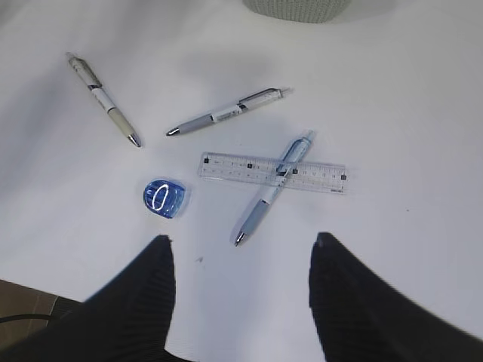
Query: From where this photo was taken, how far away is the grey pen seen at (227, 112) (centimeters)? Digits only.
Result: 41.3
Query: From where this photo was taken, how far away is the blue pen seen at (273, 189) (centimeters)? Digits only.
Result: 39.3
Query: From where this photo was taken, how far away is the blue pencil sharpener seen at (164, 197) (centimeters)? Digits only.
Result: 39.1
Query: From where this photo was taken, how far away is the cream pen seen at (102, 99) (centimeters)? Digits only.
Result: 42.8
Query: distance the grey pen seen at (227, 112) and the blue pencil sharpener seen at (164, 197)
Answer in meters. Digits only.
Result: 0.116
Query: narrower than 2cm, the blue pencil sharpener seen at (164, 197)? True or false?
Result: false
